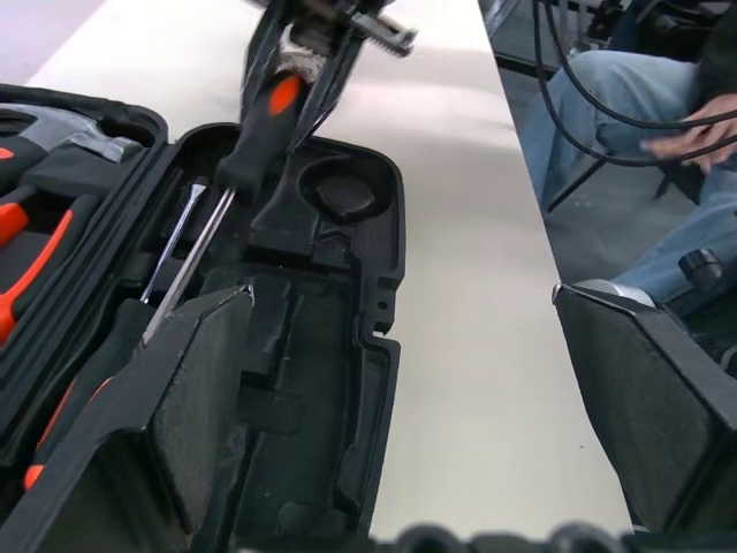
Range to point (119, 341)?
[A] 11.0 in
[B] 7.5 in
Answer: B
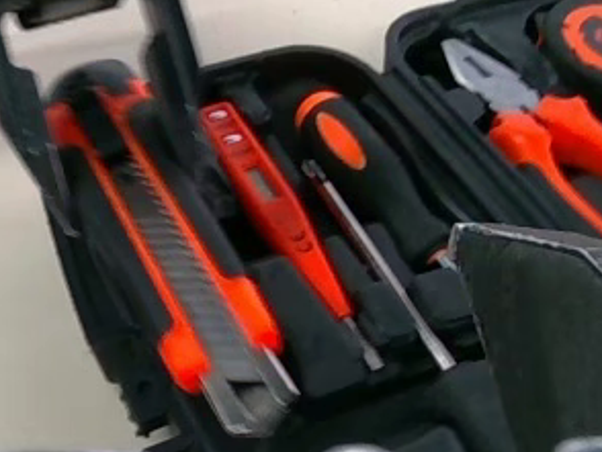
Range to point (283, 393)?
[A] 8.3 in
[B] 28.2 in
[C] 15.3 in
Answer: A
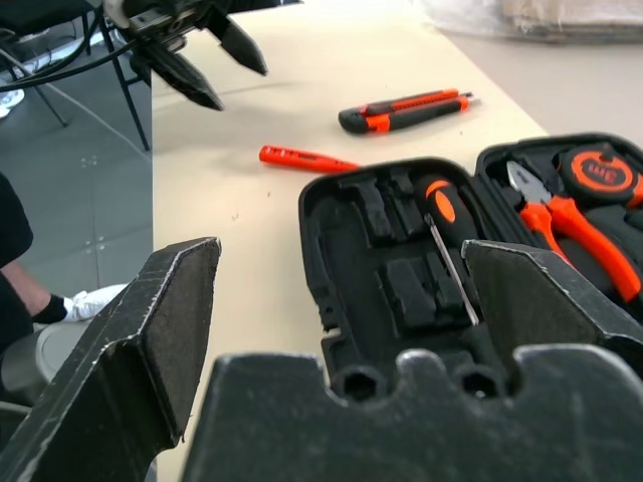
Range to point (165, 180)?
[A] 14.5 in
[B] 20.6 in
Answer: A
